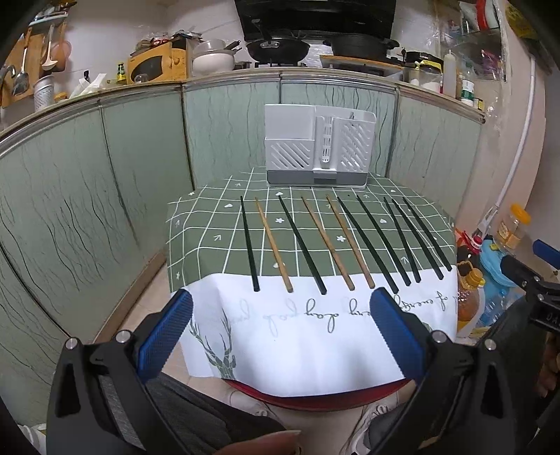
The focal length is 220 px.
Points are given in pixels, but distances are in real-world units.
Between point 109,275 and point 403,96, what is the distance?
1229mm

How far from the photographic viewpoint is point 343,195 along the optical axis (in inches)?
17.74

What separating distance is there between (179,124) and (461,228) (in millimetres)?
1400

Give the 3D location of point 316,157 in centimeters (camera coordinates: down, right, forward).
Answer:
(-16.4, 8.1, 44.9)

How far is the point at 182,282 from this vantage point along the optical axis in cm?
31.5

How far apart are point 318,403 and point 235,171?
915 mm

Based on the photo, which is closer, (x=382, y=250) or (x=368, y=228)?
(x=382, y=250)

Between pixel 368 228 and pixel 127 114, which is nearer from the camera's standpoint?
pixel 368 228

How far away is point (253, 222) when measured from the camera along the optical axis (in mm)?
366

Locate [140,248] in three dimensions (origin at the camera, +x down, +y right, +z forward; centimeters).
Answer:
(6.3, -54.7, 71.1)

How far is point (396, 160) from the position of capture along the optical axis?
2.428ft

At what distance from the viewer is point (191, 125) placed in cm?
83.9

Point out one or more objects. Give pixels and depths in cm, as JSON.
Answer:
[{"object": "white slotted utensil holder", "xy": [317, 147], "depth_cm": 43.4}, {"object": "green checked cloth", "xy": [210, 224], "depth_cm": 35.6}]

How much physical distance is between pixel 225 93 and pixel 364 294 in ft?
2.876

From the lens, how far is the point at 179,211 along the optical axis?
397 mm

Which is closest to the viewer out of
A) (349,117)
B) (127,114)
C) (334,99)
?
(349,117)

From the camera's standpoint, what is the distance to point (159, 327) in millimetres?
73

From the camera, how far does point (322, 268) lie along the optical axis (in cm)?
28.1
